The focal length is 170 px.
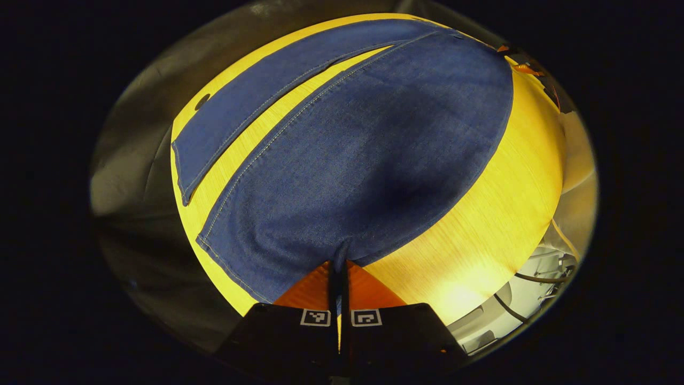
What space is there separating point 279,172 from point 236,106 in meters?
0.16

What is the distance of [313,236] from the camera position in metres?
0.14

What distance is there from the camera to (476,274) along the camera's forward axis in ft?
0.37

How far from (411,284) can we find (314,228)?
0.339 feet

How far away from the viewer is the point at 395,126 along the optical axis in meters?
0.14

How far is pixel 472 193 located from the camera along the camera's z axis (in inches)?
4.81

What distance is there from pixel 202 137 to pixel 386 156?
0.27 m

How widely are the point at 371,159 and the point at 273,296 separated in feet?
0.59

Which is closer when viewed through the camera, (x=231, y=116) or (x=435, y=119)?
(x=435, y=119)

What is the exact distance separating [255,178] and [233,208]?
0.05m

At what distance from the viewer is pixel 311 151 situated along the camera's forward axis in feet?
0.49

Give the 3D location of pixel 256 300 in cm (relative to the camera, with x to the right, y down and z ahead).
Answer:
(-9.9, 13.6, 14.4)

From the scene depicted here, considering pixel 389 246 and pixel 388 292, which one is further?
pixel 389 246

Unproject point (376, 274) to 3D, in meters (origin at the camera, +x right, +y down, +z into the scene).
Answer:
(0.029, 0.075, 0.130)

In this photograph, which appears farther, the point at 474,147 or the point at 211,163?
the point at 211,163

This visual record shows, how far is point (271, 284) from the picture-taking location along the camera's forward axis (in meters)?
0.14

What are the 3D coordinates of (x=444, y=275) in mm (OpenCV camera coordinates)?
(93, 81, 119)

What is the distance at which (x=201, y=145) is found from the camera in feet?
0.61

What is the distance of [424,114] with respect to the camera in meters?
0.14

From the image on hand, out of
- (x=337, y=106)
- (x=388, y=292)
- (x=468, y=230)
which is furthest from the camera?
(x=337, y=106)

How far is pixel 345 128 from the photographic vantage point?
0.15 m

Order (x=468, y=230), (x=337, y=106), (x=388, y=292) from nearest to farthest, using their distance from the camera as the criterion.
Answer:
1. (x=388, y=292)
2. (x=468, y=230)
3. (x=337, y=106)

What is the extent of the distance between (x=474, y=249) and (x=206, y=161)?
1.125 ft
